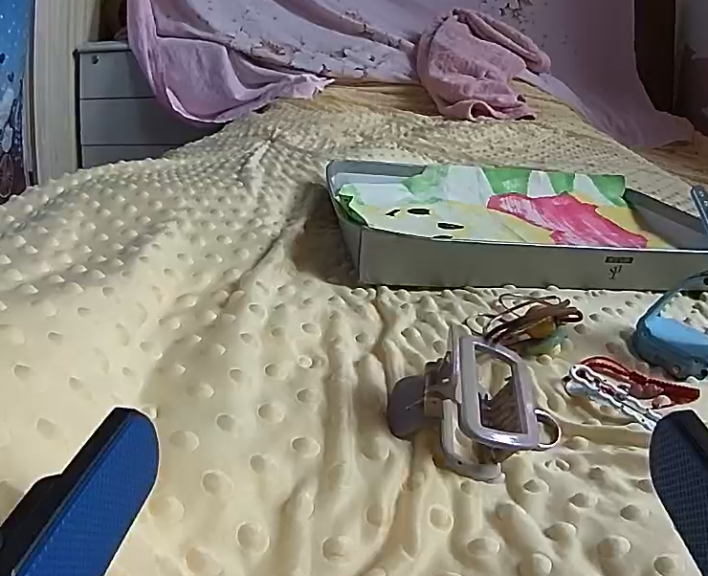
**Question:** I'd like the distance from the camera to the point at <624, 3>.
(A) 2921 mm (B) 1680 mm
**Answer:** (B) 1680 mm

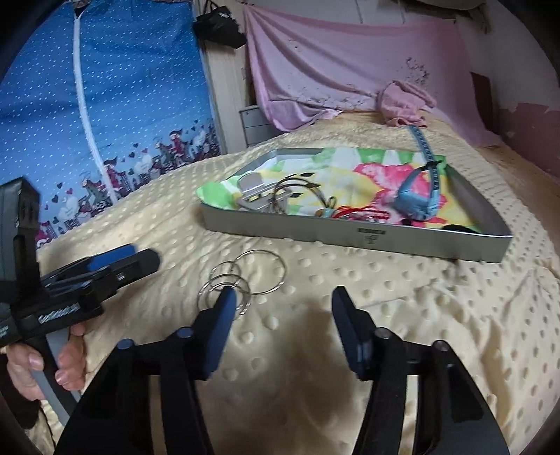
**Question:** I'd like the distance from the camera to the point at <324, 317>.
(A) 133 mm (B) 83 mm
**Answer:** (A) 133 mm

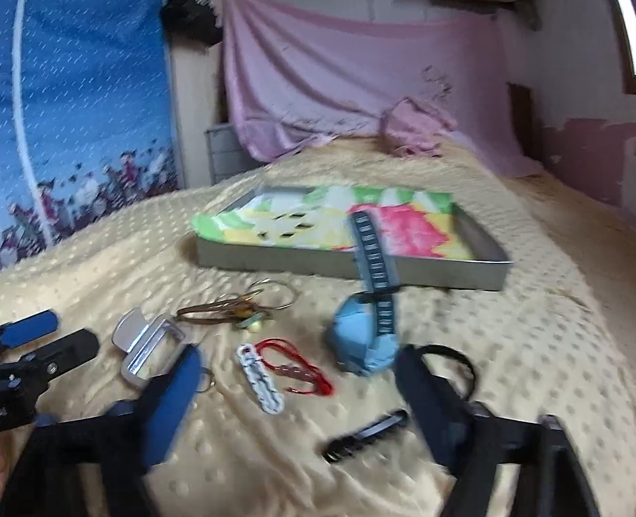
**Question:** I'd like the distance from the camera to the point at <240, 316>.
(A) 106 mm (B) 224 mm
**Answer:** (B) 224 mm

